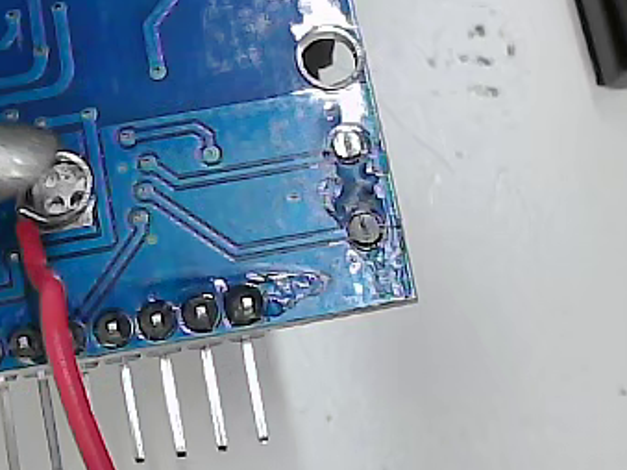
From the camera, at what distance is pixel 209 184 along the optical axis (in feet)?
0.51

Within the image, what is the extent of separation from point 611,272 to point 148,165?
0.11m

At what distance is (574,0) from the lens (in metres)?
0.25

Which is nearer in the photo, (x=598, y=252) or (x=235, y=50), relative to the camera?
(x=235, y=50)

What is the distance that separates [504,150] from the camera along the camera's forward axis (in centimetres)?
24.0

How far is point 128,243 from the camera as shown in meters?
0.15

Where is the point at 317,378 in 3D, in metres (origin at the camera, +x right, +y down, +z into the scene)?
(0.001, 0.026, 0.229)

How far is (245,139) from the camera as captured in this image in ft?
0.51

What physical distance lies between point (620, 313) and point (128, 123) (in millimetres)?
118

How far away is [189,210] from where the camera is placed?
0.15 meters

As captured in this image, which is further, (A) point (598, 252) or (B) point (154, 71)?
(A) point (598, 252)

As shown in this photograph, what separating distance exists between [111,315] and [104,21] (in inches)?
1.49

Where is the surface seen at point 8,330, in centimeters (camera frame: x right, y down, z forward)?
(-3.6, 1.1, 14.8)

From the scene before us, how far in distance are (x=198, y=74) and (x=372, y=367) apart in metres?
0.09

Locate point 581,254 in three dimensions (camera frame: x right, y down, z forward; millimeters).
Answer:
(51, 4, 237)

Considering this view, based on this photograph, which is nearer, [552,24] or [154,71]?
[154,71]

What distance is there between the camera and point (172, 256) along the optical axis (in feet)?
0.50

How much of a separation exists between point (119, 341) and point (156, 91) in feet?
0.10

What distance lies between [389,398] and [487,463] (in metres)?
0.02

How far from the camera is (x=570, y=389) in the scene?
232 millimetres

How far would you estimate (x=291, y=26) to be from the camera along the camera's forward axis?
0.16 metres
